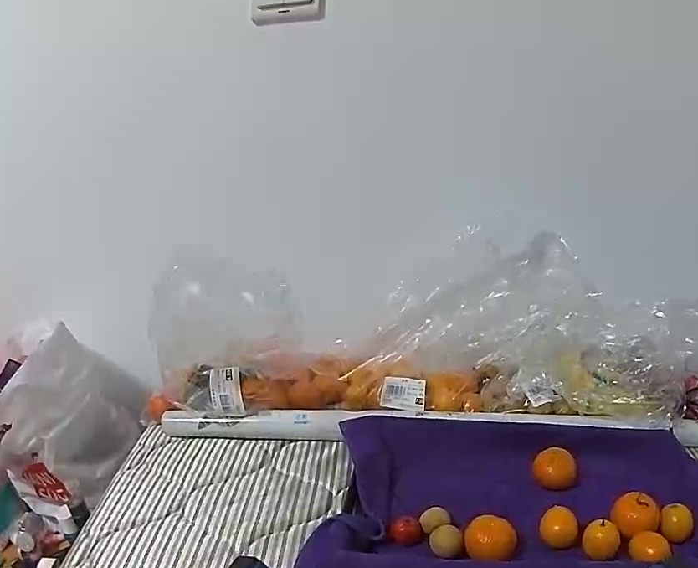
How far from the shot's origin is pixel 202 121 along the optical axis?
62.7 cm

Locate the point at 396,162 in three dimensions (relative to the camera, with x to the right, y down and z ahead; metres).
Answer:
(0.052, -0.151, 0.624)

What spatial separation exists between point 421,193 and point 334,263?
5.49 inches

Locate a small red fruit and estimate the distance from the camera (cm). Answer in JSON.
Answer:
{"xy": [407, 529], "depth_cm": 37.0}

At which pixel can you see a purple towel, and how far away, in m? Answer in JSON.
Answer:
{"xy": [451, 456], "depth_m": 0.486}

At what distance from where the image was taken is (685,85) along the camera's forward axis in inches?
21.92

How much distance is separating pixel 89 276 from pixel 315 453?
0.431 meters

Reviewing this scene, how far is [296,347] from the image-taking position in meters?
0.654

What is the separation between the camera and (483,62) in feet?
1.917

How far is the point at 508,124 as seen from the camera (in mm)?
600

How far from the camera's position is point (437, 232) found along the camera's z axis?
0.640 metres

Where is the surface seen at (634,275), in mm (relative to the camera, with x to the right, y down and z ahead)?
(384, -29, 628)

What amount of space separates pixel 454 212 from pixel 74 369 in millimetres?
516

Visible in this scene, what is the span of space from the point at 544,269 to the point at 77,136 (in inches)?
26.13

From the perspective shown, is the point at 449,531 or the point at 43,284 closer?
the point at 449,531

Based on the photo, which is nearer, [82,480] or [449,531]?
[449,531]

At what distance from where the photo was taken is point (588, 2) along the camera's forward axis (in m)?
0.547

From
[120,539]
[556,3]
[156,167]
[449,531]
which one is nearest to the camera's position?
[449,531]

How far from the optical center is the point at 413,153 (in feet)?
2.033
